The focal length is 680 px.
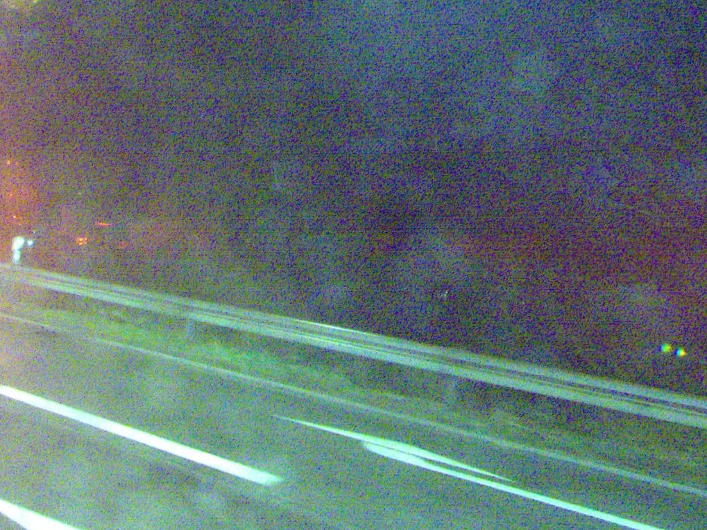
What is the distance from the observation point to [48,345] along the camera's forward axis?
28.8 ft

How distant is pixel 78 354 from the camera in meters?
8.56

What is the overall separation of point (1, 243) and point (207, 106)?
7.09 meters

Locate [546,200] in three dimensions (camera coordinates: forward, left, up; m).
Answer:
(14.52, -3.83, 1.26)

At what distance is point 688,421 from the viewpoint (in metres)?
7.41

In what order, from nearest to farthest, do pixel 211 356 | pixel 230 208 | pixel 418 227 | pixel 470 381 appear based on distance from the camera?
pixel 470 381
pixel 211 356
pixel 230 208
pixel 418 227

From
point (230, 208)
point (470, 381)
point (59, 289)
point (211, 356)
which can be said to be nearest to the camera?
point (470, 381)

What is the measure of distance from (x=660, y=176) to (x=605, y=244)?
12.1 feet

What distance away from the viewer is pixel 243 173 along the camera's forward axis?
1704 cm

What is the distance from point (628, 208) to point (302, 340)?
716 cm

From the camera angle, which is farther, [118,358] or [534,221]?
[534,221]

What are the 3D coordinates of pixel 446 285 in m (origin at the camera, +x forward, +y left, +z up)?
(27.66, -3.54, -0.77)

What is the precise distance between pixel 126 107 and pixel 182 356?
7.75 m

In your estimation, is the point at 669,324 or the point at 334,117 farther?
the point at 334,117

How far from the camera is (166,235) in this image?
14.7 metres

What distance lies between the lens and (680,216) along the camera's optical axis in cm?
1450

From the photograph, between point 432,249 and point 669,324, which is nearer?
point 669,324

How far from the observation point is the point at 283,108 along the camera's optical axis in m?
14.2

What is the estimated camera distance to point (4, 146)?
17.4 meters

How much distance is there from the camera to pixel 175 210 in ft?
59.2

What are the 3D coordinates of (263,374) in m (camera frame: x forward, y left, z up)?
(8.93, 1.18, -1.38)

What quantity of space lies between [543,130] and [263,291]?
6.06 metres

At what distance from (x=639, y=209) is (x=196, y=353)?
28.2 feet
